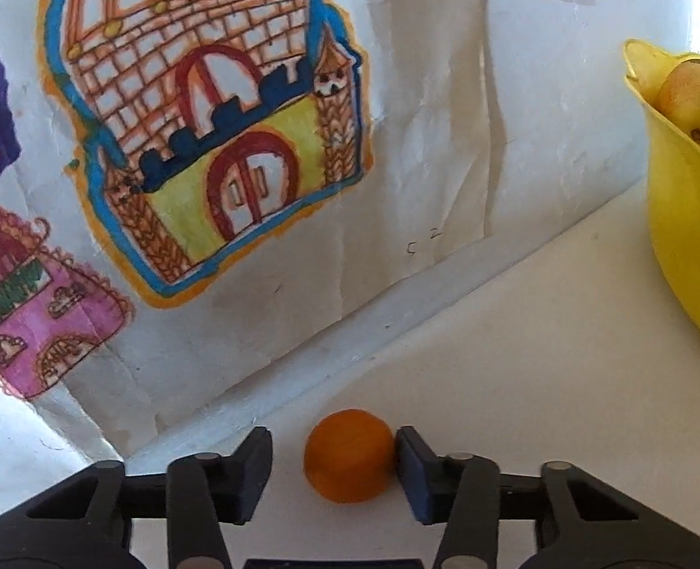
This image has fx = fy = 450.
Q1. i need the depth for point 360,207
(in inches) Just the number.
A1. 5.8

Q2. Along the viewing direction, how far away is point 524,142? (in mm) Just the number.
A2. 181

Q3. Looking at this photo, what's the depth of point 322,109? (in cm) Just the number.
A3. 12.1

